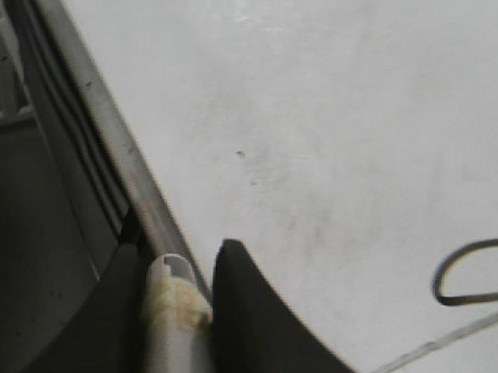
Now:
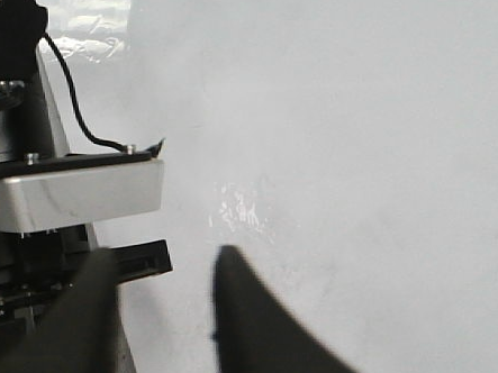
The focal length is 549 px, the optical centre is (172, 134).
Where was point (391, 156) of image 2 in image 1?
out of view
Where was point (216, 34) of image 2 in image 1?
out of view
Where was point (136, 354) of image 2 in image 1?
[142, 145]
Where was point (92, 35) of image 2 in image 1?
out of view
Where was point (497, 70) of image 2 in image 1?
out of view
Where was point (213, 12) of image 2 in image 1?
out of view
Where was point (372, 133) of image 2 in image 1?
out of view
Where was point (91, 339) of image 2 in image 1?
on the gripper
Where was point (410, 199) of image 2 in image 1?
out of view
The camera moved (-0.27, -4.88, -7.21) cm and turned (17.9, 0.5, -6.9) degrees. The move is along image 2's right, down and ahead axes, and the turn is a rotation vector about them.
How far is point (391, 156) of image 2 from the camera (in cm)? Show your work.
Same point in image 1: out of view, so can't triangulate
Estimated depth ~ 36.9 cm
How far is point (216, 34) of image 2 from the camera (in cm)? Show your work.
Same point in image 1: out of view, so can't triangulate
Estimated depth ~ 52.2 cm
